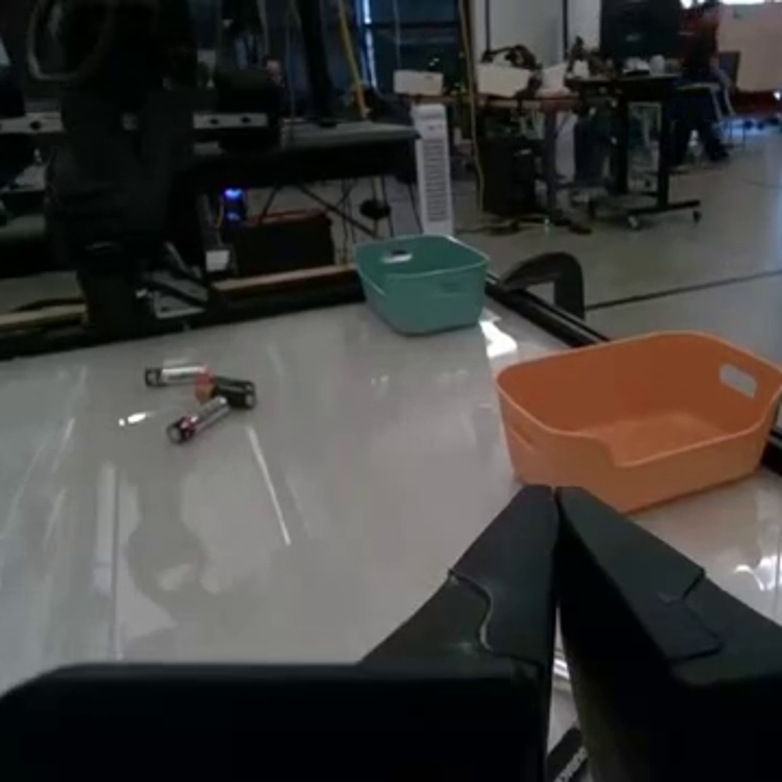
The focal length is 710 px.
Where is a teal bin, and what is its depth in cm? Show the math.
Pixel: (424, 292)
Edges: (366, 290), (485, 279)
Span in the image = √((485 - 366)² + (290 - 279)²) = 120 px
True span ≈ 11.5 cm
Distance = focal length × true span / span in the image = 710 × 11.5 / 120 = 68.0 cm
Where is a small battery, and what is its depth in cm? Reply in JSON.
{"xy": [203, 420], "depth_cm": 50.2}
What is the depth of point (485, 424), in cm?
48.3
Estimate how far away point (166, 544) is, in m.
0.373
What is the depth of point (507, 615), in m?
0.065
